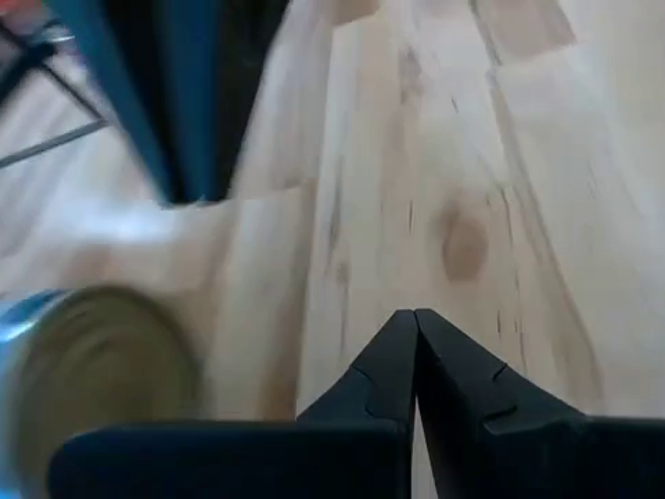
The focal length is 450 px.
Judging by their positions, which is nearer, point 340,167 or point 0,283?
point 340,167

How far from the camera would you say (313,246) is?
0.656 feet

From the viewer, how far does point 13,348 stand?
0.383 feet

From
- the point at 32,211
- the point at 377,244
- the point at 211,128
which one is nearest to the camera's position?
the point at 211,128

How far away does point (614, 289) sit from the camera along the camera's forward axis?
0.432 ft

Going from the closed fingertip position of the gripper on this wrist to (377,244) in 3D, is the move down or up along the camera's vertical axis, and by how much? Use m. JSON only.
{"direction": "up", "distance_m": 0.022}

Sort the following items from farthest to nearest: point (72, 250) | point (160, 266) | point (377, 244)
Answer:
point (72, 250), point (160, 266), point (377, 244)

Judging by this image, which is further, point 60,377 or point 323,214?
point 323,214

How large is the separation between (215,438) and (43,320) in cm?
10.9

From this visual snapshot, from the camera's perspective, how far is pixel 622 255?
0.14 metres

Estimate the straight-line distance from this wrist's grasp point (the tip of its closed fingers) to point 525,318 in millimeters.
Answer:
52

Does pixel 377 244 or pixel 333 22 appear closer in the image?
pixel 377 244

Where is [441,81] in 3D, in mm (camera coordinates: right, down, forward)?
(56, -87, 227)

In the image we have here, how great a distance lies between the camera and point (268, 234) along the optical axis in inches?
8.56

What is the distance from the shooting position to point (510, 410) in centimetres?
5.8

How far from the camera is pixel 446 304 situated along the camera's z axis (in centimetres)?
15.5

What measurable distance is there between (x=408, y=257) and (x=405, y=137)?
7.0 cm

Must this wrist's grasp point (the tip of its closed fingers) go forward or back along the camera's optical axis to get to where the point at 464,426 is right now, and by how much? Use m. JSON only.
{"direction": "back", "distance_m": 0.044}

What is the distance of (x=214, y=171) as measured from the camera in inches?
4.38

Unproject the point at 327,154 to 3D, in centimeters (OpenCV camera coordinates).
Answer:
(-0.2, -4.9, 23.3)

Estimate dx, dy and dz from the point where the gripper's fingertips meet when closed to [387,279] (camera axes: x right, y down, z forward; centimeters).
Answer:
(0.0, -0.9, 6.5)

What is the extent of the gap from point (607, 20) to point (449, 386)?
214mm

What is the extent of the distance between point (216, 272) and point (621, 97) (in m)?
0.19

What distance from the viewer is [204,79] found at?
101mm

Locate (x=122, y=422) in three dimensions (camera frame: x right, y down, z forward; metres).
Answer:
(-0.063, 0.052, 0.141)

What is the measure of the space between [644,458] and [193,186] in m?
0.10

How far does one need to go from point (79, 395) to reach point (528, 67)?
0.719 ft
